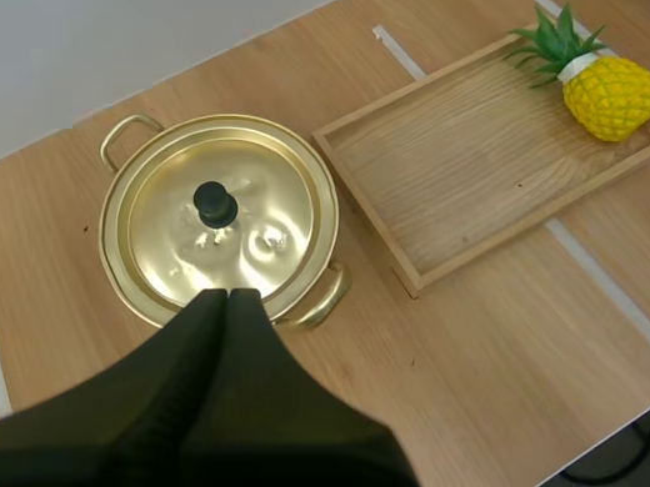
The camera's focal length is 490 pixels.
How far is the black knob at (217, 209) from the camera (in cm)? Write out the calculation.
Physical span ~ 3.3 cm
Endpoints: (205, 183), (226, 226)
Apparent span = sqrt((226 - 205)**2 + (226 - 183)**2) = 48 px
Depth = focal length * physical span / apparent span = 490 * 3.3 / 48 = 33.7 cm
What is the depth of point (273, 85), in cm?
48.3
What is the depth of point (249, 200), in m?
0.345
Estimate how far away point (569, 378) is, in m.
0.342
